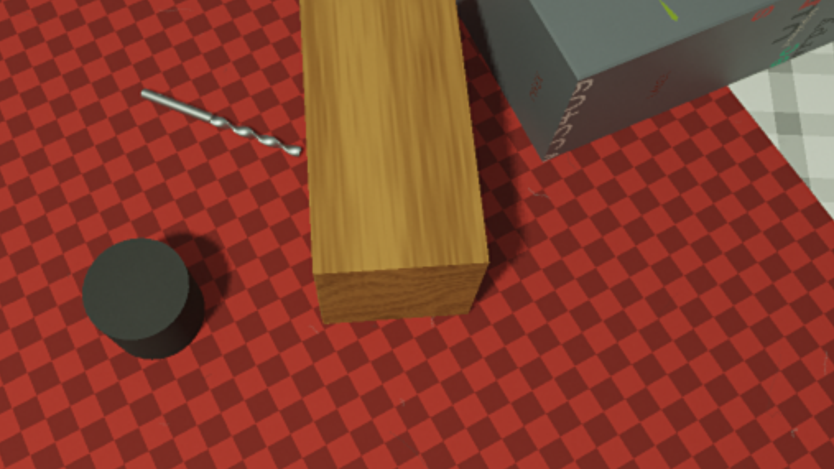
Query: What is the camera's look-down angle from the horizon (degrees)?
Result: 69°
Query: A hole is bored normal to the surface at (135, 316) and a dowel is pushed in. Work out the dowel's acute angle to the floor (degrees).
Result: 90°
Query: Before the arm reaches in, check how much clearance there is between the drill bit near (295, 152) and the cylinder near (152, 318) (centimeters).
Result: 5 cm
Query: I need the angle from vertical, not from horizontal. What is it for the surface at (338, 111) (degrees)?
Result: 90°
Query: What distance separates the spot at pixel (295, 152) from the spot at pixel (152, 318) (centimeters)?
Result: 8 cm
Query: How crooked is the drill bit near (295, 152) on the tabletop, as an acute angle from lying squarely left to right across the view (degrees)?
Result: 21°
